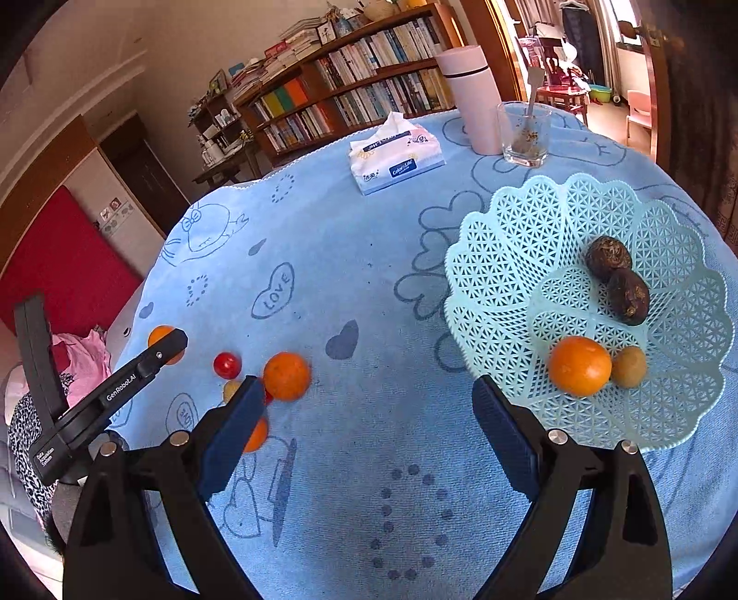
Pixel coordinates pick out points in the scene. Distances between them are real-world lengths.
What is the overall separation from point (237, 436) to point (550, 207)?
0.26 m

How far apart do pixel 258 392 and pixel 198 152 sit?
388.3cm

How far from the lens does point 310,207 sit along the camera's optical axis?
0.42m

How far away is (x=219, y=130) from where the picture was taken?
2048 millimetres

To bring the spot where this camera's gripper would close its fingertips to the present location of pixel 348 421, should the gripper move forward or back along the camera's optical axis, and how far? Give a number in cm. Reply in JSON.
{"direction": "forward", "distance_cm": 6.5}

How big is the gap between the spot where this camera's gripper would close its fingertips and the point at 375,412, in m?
0.07

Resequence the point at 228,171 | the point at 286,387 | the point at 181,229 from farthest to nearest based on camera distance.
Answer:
1. the point at 228,171
2. the point at 181,229
3. the point at 286,387

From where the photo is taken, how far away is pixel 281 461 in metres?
0.19

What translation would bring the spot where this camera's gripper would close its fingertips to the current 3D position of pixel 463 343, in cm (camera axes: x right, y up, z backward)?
(5.0, 1.5, -1.3)

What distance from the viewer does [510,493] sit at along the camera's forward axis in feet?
0.39

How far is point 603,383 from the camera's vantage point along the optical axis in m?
0.11

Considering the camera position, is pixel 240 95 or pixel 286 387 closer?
pixel 286 387

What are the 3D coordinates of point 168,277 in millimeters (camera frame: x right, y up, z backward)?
(-354, 45, -419)

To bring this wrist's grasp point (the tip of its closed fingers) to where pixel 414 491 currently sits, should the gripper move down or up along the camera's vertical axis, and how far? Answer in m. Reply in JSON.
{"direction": "down", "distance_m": 0.078}

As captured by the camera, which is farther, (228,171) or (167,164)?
(167,164)

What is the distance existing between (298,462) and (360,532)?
7.2 cm

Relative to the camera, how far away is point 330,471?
172 millimetres

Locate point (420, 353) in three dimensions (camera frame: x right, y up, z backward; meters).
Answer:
(0.041, -0.038, -0.206)

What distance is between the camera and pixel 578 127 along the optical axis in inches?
11.47

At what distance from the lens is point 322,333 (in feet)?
0.84

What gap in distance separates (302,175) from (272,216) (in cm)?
10.8

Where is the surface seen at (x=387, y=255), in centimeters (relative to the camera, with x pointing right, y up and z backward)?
(2.2, 4.8, -28.4)

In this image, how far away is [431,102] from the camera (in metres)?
1.07

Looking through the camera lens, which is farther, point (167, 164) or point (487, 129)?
point (167, 164)

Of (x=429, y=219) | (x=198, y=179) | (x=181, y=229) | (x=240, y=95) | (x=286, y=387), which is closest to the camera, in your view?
(x=286, y=387)

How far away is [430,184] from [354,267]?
152 mm

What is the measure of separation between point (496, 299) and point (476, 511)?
0.14 m
